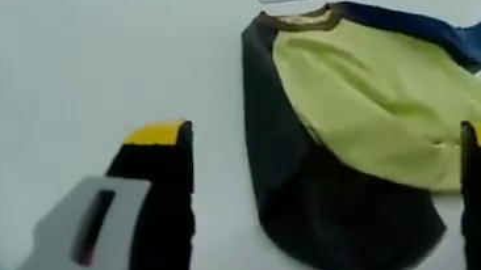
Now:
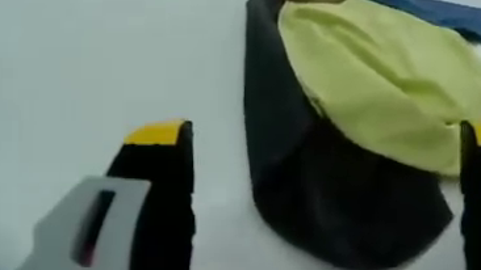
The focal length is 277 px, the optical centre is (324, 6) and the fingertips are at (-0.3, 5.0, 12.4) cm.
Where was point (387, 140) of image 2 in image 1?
[379, 162]
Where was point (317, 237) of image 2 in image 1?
[318, 251]
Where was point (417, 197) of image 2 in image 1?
[410, 212]
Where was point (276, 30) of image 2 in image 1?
[271, 60]
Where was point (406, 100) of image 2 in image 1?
[396, 122]
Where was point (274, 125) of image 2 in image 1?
[273, 152]
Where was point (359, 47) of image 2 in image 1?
[350, 73]
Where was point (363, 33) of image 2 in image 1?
[354, 58]
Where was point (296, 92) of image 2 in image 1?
[293, 120]
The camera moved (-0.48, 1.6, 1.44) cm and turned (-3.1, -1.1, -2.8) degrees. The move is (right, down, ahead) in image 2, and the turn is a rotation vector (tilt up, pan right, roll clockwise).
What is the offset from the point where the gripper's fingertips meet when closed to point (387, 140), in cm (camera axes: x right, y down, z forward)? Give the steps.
Match in image 1: (379, 162)
Lens distortion: noticeable, but triangulation still works here
Corrected for the turn = (379, 162) rotated by (3.1, 1.1, 2.8) degrees = (376, 146)
Parallax in x = 376 - 387 = -11 px
Pixels from centre = 376 - 324 = 52 px
Depth = (focal length * move right - pixels from centre * move ahead) / parallax = (277 * (-0.48) - 52 * 1.44) / (-11) = (-132.96 - 74.88) / (-11) = -207.84 / (-11) = 18.9 cm
Right of the camera: about 4.8 cm
Down from the camera: about 10.2 cm
Offset = (right, down, depth) - fingertips = (4.8, 10.2, 18.9) - (-0.3, 5.0, 12.4) = (5.1, 5.2, 6.5) cm
Is that point where the fingertips would close? no
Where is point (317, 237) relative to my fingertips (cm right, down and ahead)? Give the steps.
Match in image 1: (318, 251)
Lens distortion: too large to triangulate
Estimated depth: about 12.4 cm
Right of the camera: about -0.4 cm
Down from the camera: about 14.0 cm
Offset = (right, down, depth) - fingertips = (-0.4, 14.0, 12.4) - (-0.3, 5.0, 12.4) = (-0.1, 9.0, 0.0) cm
Is that point where the fingertips would close? no
